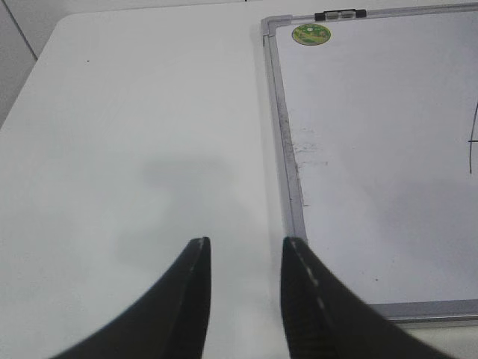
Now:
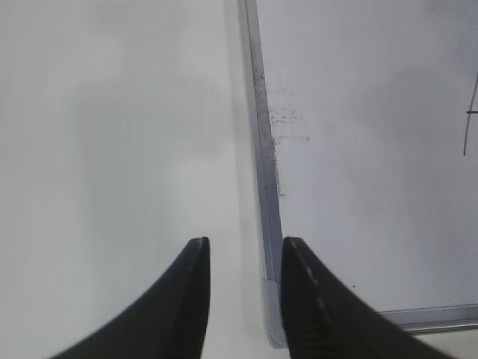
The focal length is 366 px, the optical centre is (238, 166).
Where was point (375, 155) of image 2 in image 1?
[388, 175]
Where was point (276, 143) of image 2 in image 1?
[299, 166]
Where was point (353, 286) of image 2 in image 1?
[376, 280]
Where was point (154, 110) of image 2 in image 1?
[199, 145]
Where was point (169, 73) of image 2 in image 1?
[212, 121]
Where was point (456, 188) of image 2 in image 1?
[468, 200]
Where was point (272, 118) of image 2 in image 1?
[295, 149]
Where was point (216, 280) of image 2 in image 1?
[246, 273]
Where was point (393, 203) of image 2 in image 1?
[408, 212]
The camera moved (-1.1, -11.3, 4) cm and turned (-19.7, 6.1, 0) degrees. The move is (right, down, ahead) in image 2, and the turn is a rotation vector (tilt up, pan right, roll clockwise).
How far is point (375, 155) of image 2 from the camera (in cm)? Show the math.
Match in image 1: (388, 175)
Lens distortion: small
With the camera's turn undone = (388, 175) rotated by (19.7, -6.1, 0) degrees = (350, 47)
Shift in y = 47 - 155 = -108 px
Pixels from centre = 47 - 166 = -119 px
Depth = (focal length × move down - pixels from centre × move ahead) / shift = (366 × (-11.3) - (-119) × 4) / (-108) = (-4135.8 - (-476)) / (-108) = -3659.8 / (-108) = 33.9 cm
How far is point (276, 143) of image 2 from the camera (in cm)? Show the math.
Match in image 1: (299, 166)
Lens distortion: small
With the camera's turn undone = (299, 166) rotated by (19.7, -6.1, 0) degrees = (262, 36)
Shift in y = 36 - 143 = -107 px
Pixels from centre = 36 - 166 = -130 px
Depth = (focal length × move down - pixels from centre × move ahead) / shift = (366 × (-11.3) - (-130) × 4) / (-107) = (-4135.8 - (-520)) / (-107) = -3615.8 / (-107) = 33.8 cm
